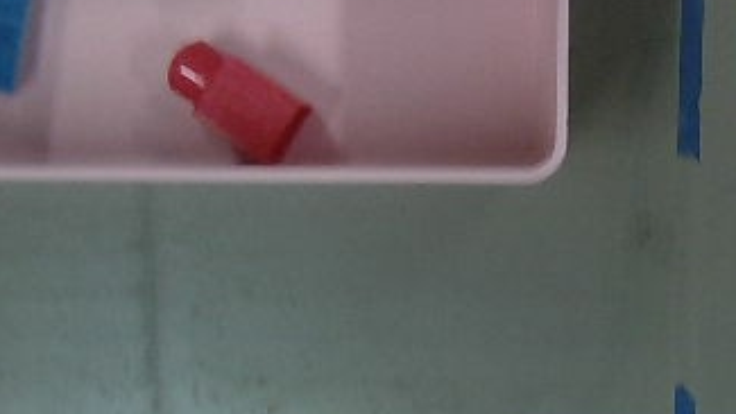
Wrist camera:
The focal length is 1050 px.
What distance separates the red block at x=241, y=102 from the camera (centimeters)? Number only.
45.2
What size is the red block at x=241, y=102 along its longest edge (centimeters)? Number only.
5.8
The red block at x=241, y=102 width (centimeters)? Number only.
3.0
